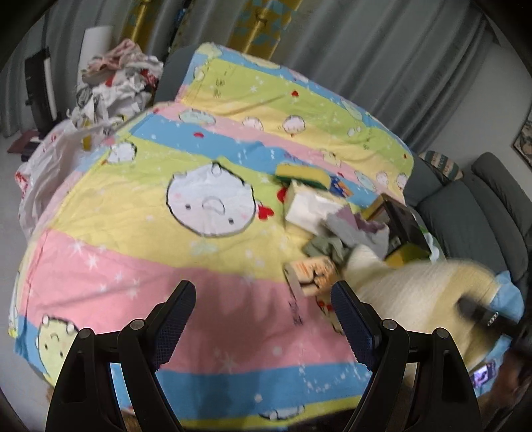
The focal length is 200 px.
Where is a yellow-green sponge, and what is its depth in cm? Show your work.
Location: (302, 174)
Edge pixels: (276, 166), (330, 181)
Size in pixels = sqrt((330 - 276)**2 + (181 - 166)**2) = 56 px
Physical size ~ 10.0 cm
Depth = focal length * physical size / size in pixels = 200 * 10.0 / 56 = 35.7 cm
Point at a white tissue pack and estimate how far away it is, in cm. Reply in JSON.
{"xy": [313, 207], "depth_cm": 30.2}
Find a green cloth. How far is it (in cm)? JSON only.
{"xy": [324, 247], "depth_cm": 27.6}
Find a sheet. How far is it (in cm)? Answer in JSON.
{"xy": [166, 285], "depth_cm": 19.4}
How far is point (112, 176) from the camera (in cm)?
23.9
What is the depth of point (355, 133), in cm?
63.4
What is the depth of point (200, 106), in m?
0.503
